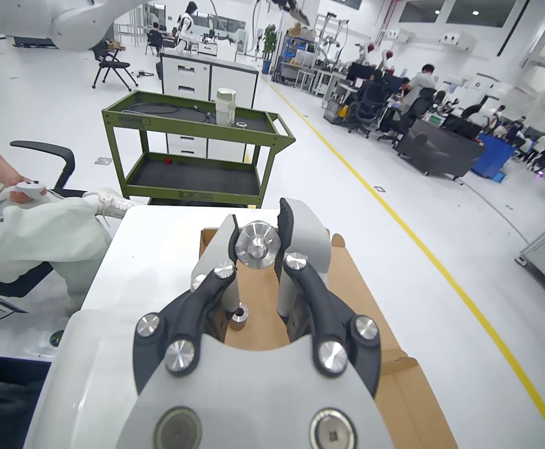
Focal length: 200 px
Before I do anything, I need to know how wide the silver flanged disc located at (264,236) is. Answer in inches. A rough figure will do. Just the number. 1
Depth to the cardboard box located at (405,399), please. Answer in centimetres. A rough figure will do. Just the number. 38
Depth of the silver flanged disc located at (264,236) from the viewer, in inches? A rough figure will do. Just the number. 4
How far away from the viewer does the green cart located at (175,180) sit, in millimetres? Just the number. 1053
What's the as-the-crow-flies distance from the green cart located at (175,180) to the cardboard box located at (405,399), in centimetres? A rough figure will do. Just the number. 116
